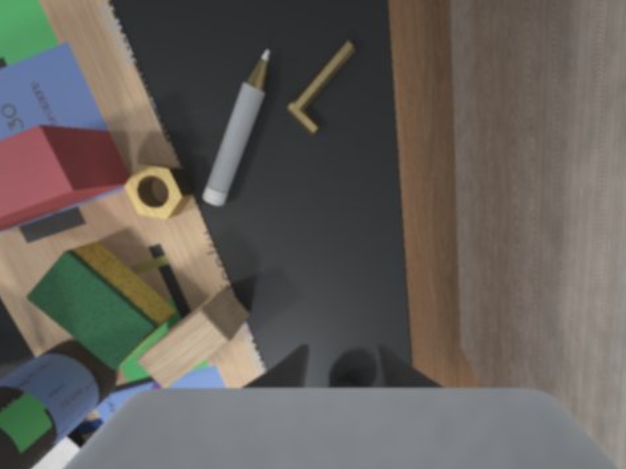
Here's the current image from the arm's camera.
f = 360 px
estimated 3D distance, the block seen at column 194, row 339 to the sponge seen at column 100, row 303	3 inches
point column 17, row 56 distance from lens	12 inches
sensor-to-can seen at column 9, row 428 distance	10 inches
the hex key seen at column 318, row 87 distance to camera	11 inches
